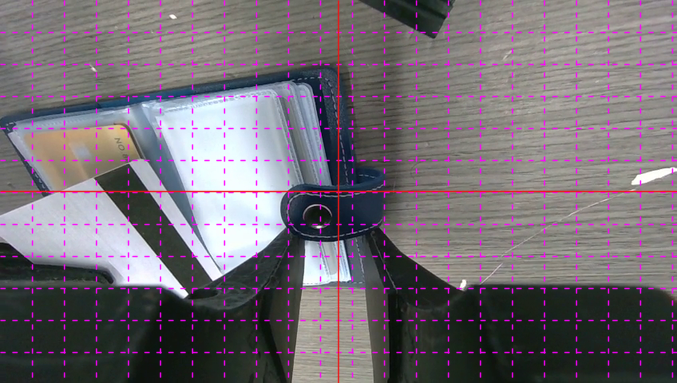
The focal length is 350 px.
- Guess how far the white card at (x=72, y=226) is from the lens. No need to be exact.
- 130 millimetres from the camera.
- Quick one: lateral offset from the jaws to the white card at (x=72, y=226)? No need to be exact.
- I'd say 99 millimetres left.
